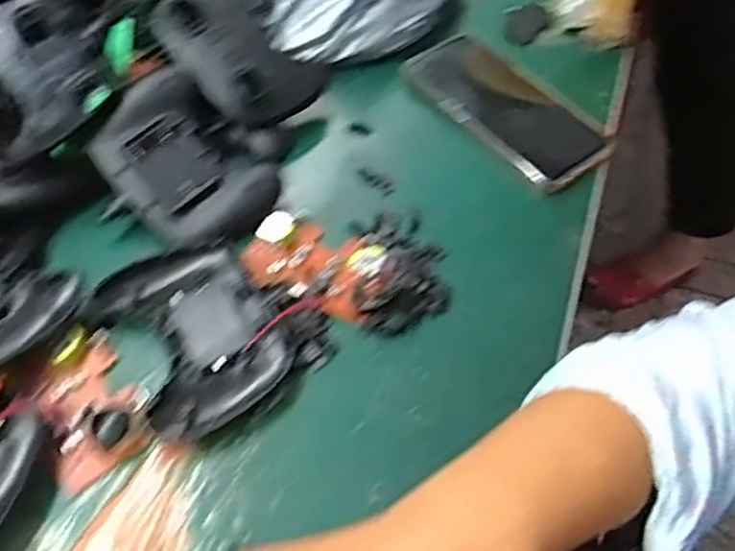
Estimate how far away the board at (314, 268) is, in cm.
43.9
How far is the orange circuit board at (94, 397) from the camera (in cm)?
38.2
